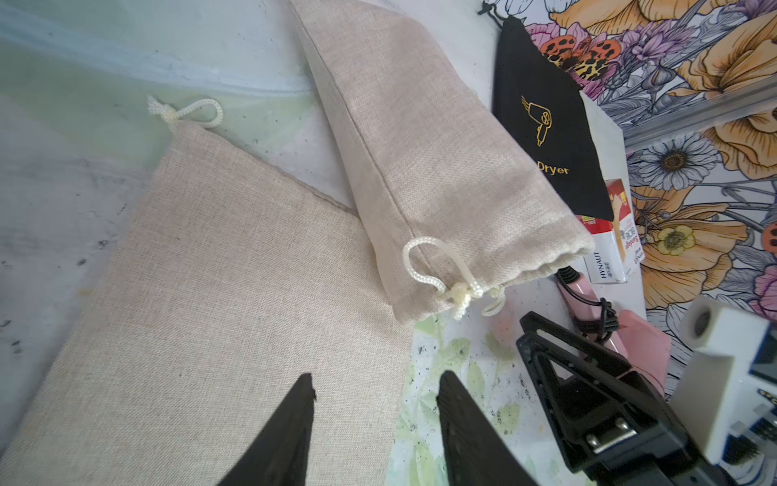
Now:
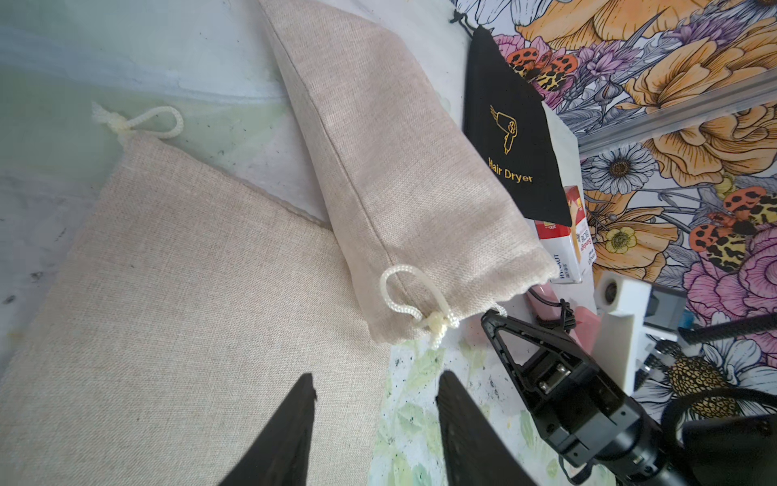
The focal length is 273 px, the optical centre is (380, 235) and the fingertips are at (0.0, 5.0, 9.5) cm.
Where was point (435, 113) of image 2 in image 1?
[457, 89]
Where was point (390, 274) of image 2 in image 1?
[413, 246]
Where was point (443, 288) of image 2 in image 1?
[467, 260]
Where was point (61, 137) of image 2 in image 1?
[122, 126]
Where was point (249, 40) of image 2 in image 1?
[281, 39]
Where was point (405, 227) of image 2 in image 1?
[428, 202]
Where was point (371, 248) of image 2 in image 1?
[394, 225]
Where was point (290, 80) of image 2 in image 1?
[317, 71]
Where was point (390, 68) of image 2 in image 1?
[413, 51]
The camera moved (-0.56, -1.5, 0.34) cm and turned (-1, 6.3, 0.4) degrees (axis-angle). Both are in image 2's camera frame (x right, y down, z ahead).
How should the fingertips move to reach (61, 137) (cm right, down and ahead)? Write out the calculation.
Same point in image 1: (122, 126)
Lens distortion: small
With the camera's turn undone = (122, 126) rotated by (1, -6.3, -0.4) degrees = (55, 109)
Parallax in y = 109 - 137 = -28 px
Pixels from centre = 109 - 235 = -126 px
Depth = (focal length * move down - pixels from centre * move ahead) / parallax = (273 * (-1.5) - (-126) * 0.34) / (-28) = (-409.5 - (-42.84)) / (-28) = -366.66 / (-28) = 13.1 cm
Right of the camera: about -15.4 cm
Down from the camera: about -4.4 cm
From the fingertips = (right, down, depth) - fingertips = (-15.4, -4.4, 13.1) - (0.0, 5.0, 9.5) = (-15.4, -9.4, 3.6) cm
Between the fingers? no
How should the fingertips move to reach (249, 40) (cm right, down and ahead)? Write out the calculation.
Same point in image 1: (281, 39)
Lens distortion: small
With the camera's turn undone = (281, 39) rotated by (1, -6.3, -0.4) degrees = (242, 23)
Parallax in y = 23 - 40 = -17 px
Pixels from centre = 23 - 235 = -212 px
Depth = (focal length * move down - pixels from centre * move ahead) / parallax = (273 * (-1.5) - (-212) * 0.34) / (-17) = (-409.5 - (-72.08)) / (-17) = -337.42 / (-17) = 19.8 cm
Right of the camera: about -9.5 cm
Down from the camera: about -13.2 cm
From the fingertips = (right, down, depth) - fingertips = (-9.5, -13.2, 19.8) - (0.0, 5.0, 9.5) = (-9.5, -18.2, 10.3) cm
Between the fingers? no
